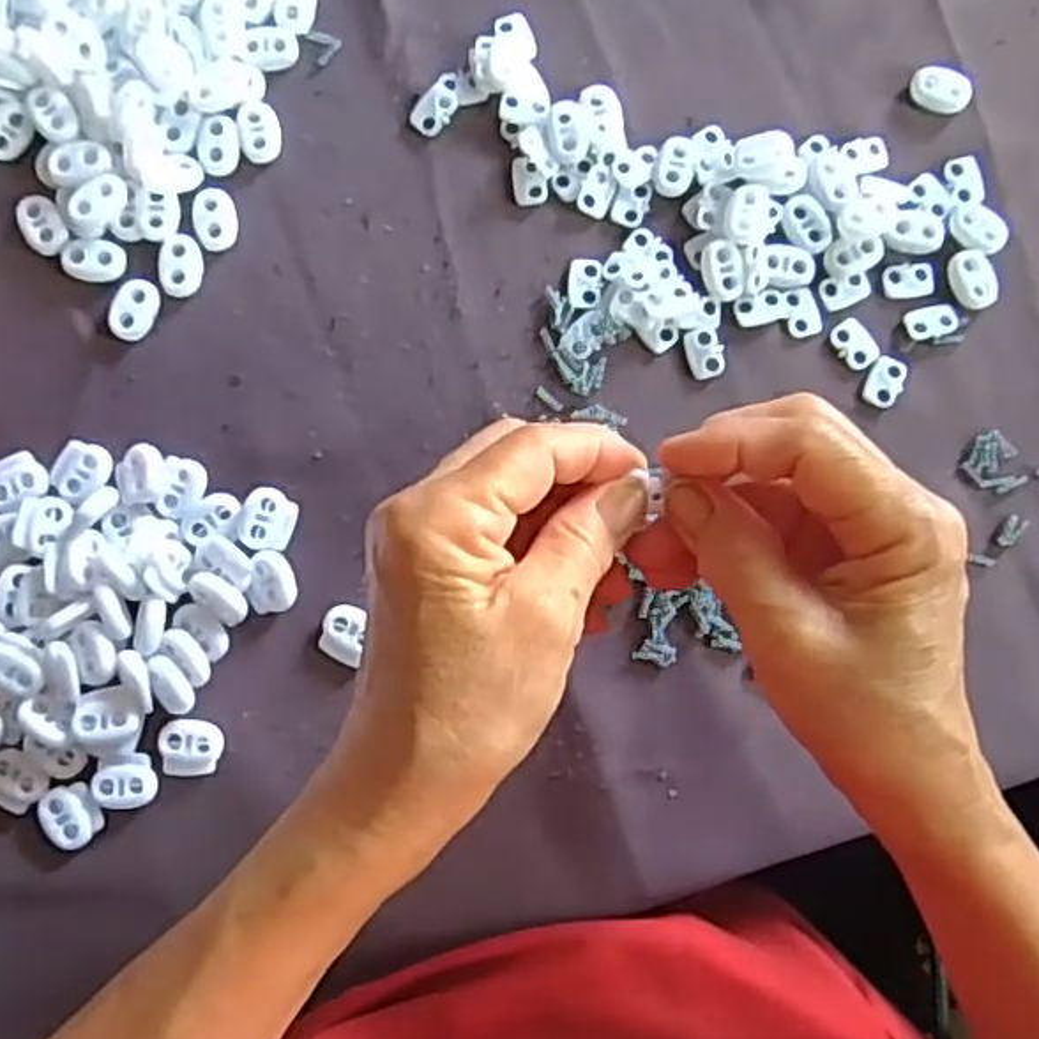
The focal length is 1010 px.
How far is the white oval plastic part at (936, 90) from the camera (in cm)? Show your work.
Edges: (906, 92), (974, 91)
Actual size ≈ 2.6 cm
Size in the image = √((974 - 906)² + (92 - 91)²) = 68 px
Distance = focal length × actual size / size in the image = 1010 × 2.6 / 68 = 38.6 cm
